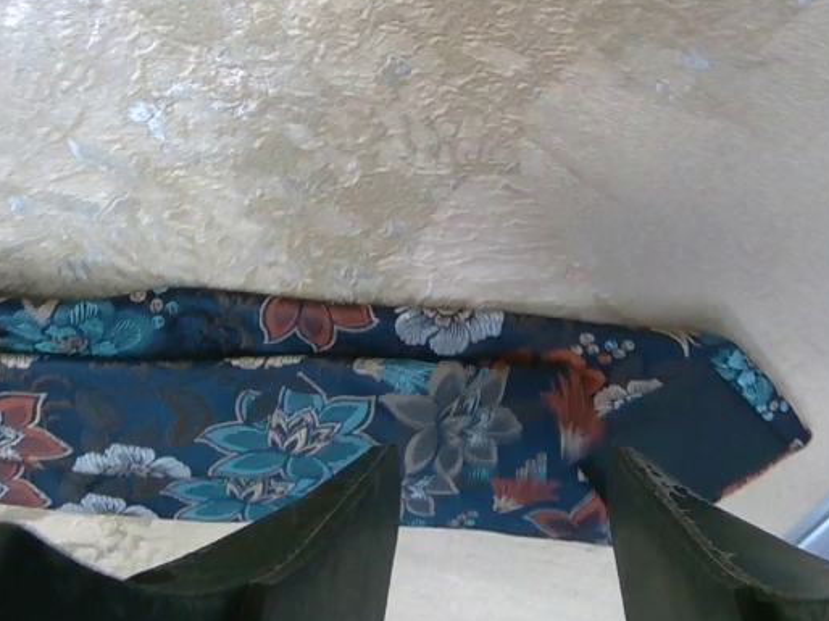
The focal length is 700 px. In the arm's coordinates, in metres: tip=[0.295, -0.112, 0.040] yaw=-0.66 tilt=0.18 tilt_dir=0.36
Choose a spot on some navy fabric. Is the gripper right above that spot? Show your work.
Navy fabric: pixel (176, 404)
Spot straight below the gripper: (490, 351)
Error right in the image ≈ -0.075 m
Error up in the image ≈ -0.005 m
Image right, in the arm's axes = (cos(yaw), sin(yaw)) = (cos(-0.66), sin(-0.66)) = (0.790, -0.613)
Image up, in the arm's axes = (-sin(yaw), cos(yaw)) = (0.613, 0.790)
Move = error right * image right + error up * image up = -0.075 * (0.790, -0.613) + (-0.005) * (0.613, 0.790) = (-0.062, 0.042) m
Goal = tip + move = (0.295, -0.112) + (-0.062, 0.042) = (0.233, -0.070) m
Length of the move = sqrt((-0.062)^2 + 0.042^2) = 0.075 m
Lined up (within 0.02 m)? 0.075 >= 0.02, so no
